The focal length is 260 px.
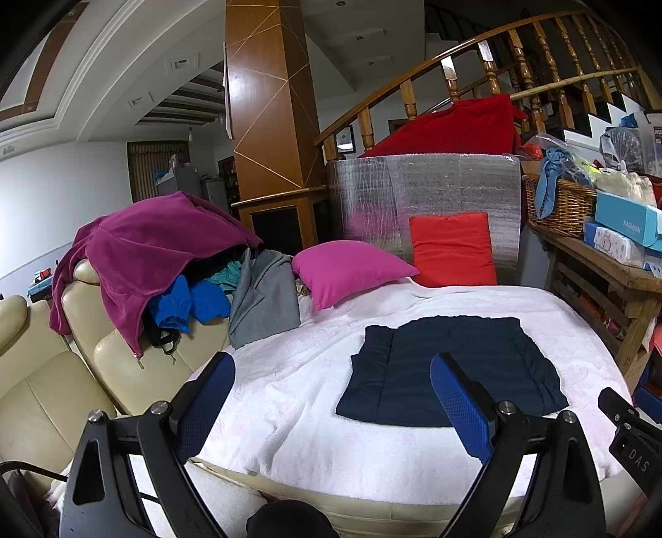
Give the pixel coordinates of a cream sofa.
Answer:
(50, 373)

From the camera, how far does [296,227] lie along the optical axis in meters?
1.21

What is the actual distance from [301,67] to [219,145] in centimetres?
419.1

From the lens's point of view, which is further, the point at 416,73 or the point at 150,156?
the point at 150,156

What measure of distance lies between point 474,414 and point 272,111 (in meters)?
1.32

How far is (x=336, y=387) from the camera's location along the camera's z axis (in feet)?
1.85

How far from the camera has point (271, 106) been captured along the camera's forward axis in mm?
990

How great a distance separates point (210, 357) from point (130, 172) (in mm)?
4067

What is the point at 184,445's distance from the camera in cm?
6.3

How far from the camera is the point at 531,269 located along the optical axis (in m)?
1.10

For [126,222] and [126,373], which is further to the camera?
[126,222]

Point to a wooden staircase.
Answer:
(488, 70)

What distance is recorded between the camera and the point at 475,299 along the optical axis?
0.84 metres

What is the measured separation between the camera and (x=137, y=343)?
505 millimetres

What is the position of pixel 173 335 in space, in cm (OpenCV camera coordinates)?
(-45.6, 14.9, 62.9)

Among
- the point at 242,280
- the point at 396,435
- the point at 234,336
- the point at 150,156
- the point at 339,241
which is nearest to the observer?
the point at 396,435

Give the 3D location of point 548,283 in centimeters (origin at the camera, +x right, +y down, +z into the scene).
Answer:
(123.0, -0.7, 104.4)

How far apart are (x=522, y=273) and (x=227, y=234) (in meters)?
1.49

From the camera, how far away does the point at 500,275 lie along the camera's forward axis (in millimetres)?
1149
